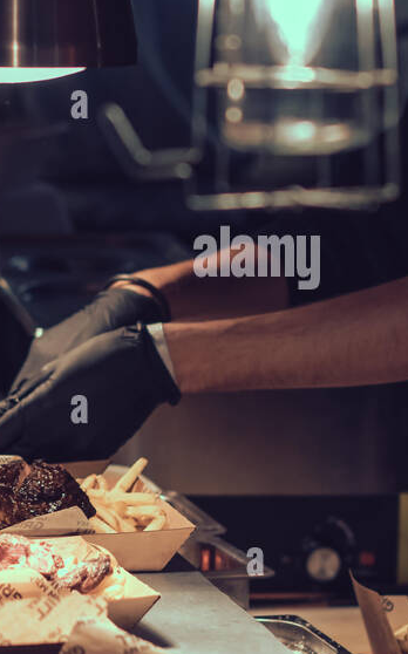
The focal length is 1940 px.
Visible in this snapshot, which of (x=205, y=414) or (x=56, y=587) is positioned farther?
(x=205, y=414)

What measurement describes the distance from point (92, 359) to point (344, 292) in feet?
2.41

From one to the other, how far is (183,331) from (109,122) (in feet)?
10.4

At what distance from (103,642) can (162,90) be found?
171 inches

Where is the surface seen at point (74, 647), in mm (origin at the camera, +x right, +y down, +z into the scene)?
(-103, 256, 1553)

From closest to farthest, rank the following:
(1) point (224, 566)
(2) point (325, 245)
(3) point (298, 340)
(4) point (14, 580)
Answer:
(4) point (14, 580) → (1) point (224, 566) → (3) point (298, 340) → (2) point (325, 245)

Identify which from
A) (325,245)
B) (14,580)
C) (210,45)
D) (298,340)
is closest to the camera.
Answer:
(14,580)

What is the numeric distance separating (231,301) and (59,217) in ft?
5.17

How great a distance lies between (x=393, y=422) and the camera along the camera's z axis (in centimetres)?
316

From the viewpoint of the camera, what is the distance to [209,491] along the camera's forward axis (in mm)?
3136

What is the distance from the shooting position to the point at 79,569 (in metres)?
1.86

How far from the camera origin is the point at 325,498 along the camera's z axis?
3.17 meters

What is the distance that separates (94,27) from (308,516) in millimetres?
1493

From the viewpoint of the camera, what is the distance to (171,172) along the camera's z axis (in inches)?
223

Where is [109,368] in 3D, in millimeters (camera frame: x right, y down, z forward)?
(-118, 52, 2430)

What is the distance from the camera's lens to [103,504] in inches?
85.9

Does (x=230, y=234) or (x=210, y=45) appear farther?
(x=210, y=45)

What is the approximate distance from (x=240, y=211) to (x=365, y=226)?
1360 mm

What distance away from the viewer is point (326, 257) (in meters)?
3.06

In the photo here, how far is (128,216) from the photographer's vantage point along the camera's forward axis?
492cm

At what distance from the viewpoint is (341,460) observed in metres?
3.15

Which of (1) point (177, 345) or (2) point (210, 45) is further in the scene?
(2) point (210, 45)

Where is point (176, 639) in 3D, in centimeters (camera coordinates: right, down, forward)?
(-3, 30, 189)
